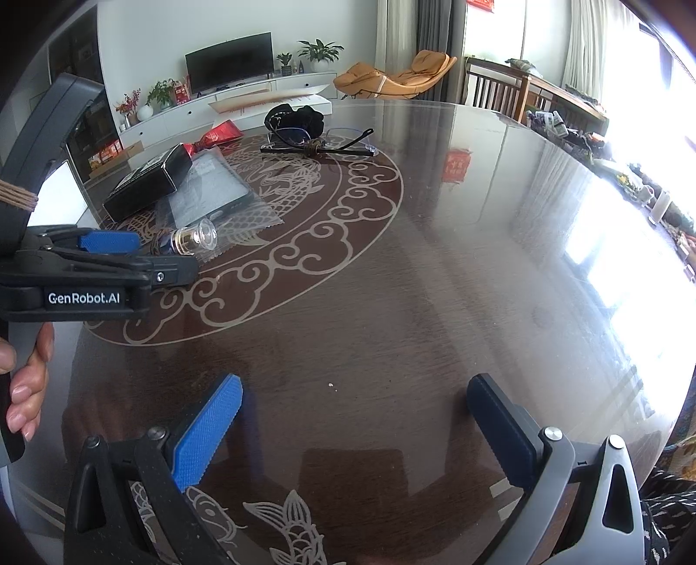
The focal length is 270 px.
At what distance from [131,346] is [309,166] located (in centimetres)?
22.5

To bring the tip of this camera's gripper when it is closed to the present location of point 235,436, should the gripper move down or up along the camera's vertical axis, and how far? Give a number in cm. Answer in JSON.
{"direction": "down", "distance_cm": 2.5}

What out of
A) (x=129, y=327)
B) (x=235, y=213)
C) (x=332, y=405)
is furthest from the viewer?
(x=235, y=213)

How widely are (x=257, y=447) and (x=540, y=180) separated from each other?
394 mm

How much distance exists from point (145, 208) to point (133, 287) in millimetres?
208

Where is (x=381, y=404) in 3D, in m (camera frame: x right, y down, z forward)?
(0.013, 0.047, 0.111)

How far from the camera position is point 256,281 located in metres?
0.153

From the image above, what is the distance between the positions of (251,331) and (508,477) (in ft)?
0.436

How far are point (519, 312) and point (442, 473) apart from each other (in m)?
0.102

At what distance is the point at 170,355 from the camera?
12.2cm

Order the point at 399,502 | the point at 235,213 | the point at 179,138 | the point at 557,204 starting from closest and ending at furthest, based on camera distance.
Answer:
1. the point at 399,502
2. the point at 235,213
3. the point at 557,204
4. the point at 179,138

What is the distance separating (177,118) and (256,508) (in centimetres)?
312.0

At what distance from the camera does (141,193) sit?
194mm

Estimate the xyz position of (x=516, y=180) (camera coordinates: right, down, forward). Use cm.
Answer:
(19.3, -13.9, 24.9)

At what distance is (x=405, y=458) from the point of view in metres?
0.095

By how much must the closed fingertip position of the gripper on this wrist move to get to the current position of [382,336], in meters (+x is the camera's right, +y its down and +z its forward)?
(0.014, -0.018, 0.002)

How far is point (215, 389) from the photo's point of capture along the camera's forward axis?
9.1cm

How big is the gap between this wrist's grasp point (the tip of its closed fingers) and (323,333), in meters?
0.024

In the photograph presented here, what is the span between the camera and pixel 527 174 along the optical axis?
0.867 feet

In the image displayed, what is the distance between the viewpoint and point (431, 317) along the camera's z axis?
0.451ft

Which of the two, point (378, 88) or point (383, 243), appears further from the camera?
point (378, 88)

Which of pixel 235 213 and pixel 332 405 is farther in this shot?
pixel 235 213

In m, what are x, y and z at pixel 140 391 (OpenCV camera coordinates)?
(-0.117, 0.052, 0.107)

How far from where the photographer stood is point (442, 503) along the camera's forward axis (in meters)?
0.082

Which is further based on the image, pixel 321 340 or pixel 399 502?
pixel 321 340

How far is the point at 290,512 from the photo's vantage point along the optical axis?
0.264 ft

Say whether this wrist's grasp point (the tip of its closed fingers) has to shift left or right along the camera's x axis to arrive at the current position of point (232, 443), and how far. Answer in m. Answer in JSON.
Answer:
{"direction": "left", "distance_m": 0.054}
